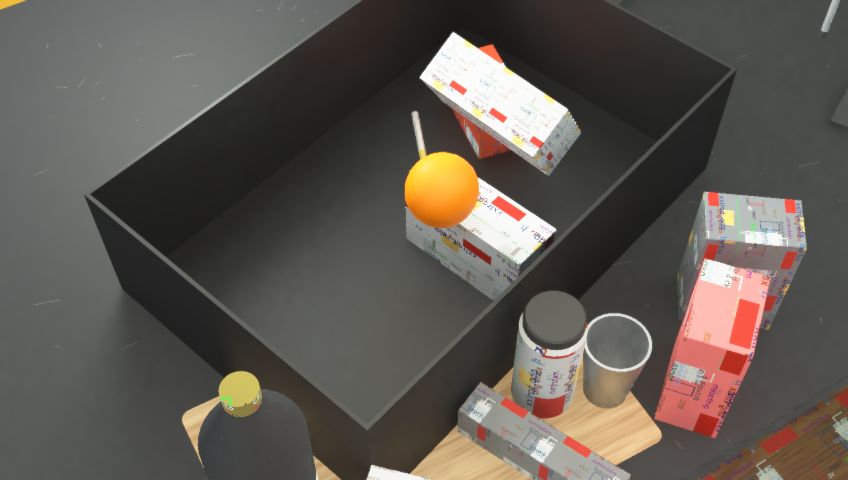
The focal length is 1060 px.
I want to know how far the cup at (616,351) is from the camera. Measure in cm. A rough figure will do. Number only.
112
Which one's further back, the box at (713,347) or pixel (296,6)?
pixel (296,6)
Which of these is closer to the viewer: pixel (777,41) or the jar at (549,353)?
jar at (549,353)
Please tell me the depth of pixel (483,295) as seen from the camera. Measure in cm. A rough figure will do. Number only.
121
From the box at (713,347), how far is the cup at (616,351) (cm)? A rough figure will do. Number only.
15
Give the depth of pixel (513,467) relative to the camera. Measure in cm. A rough figure will do. Number only.
108
